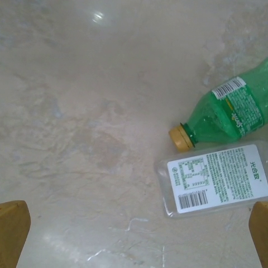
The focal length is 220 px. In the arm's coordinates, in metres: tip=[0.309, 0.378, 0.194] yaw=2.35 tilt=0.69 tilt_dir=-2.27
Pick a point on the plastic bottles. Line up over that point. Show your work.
Plastic bottles: pixel (211, 181)
Where the gripper would land: (150, 192)
Gap right in the picture ≈ 0.063 m
Gap up in the picture ≈ 0.012 m
Picture right, in the arm's axes = (cos(yaw), sin(yaw)) = (cos(2.35), sin(2.35)) = (-0.703, 0.711)
Picture up, in the arm's axes = (-sin(yaw), cos(yaw)) = (-0.711, -0.703)
Move = gap right * picture right + gap up * picture up = 0.063 * (-0.703, 0.711) + 0.012 * (-0.711, -0.703) = (-0.053, 0.036) m
Goal = tip + move = (0.309, 0.378) + (-0.053, 0.036) = (0.256, 0.414) m
Length of the move = sqrt((-0.053)^2 + 0.036^2) = 0.064 m
Lined up before the move (within 0.02 m)? 0.064 >= 0.02, so no
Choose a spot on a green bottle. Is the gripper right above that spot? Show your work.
Green bottle: pixel (251, 100)
Where the gripper would land: (150, 192)
Gap right in the picture ≈ 0.100 m
Gap up in the picture ≈ 0.090 m
Picture right, in the arm's axes = (cos(yaw), sin(yaw)) = (cos(2.35), sin(2.35)) = (-0.703, 0.711)
Picture up, in the arm's axes = (-sin(yaw), cos(yaw)) = (-0.711, -0.703)
Move = gap right * picture right + gap up * picture up = 0.100 * (-0.703, 0.711) + 0.090 * (-0.711, -0.703) = (-0.134, 0.008) m
Goal = tip + move = (0.309, 0.378) + (-0.134, 0.008) = (0.175, 0.386) m
Length of the move = sqrt((-0.134)^2 + 0.008^2) = 0.134 m
Lined up (within 0.02 m)? 0.134 >= 0.02, so no
